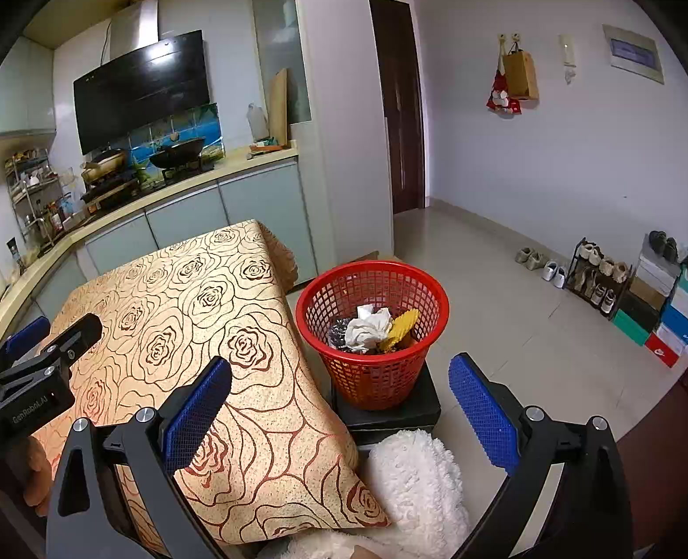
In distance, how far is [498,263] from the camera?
1553 millimetres

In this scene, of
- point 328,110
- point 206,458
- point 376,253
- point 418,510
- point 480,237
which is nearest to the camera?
point 206,458

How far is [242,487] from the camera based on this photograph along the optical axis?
165 mm

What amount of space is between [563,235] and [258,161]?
1870mm

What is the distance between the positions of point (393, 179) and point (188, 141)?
165.7 centimetres

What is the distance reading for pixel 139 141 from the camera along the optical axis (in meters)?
1.11

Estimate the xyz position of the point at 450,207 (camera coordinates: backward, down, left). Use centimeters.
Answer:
(-222.8, -64.9, -95.1)

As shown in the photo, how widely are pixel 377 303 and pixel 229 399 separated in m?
0.30

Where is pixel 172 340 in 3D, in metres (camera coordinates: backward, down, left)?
(-0.323, 0.086, 0.245)

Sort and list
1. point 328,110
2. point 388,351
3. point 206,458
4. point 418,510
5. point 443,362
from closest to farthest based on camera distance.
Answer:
point 206,458
point 418,510
point 388,351
point 328,110
point 443,362

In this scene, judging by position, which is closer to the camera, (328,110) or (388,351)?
(388,351)

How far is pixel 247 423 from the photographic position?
0.723 ft

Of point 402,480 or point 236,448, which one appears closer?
point 236,448

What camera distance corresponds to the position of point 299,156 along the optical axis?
3.711ft

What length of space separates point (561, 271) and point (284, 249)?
5.267 ft

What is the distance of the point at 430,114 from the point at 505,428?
98.25 inches

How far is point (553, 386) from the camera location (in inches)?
31.27

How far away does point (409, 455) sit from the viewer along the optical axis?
0.931 ft

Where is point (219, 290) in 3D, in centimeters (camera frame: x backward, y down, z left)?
(-41.3, 1.7, 20.4)

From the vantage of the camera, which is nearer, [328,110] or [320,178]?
[328,110]

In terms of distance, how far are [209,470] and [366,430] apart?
282 mm

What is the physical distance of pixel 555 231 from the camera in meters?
1.40

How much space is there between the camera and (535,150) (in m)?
1.29
